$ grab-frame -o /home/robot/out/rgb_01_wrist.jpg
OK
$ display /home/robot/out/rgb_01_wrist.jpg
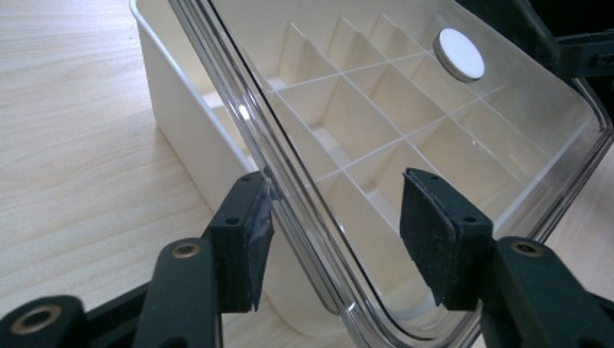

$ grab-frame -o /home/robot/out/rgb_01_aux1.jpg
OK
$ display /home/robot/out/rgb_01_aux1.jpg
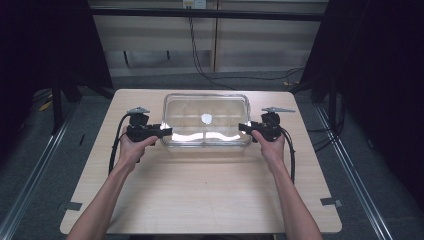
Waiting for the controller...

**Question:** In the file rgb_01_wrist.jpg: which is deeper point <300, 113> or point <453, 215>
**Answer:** point <300, 113>

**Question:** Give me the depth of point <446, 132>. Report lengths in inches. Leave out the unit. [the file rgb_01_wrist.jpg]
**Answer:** 9.2

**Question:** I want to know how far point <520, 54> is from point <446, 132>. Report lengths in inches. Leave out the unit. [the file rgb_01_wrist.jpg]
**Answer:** 4.4

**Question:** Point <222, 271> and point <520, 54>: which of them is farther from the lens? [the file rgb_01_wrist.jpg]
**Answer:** point <520, 54>

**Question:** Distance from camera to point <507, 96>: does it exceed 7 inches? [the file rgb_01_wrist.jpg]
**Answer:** yes

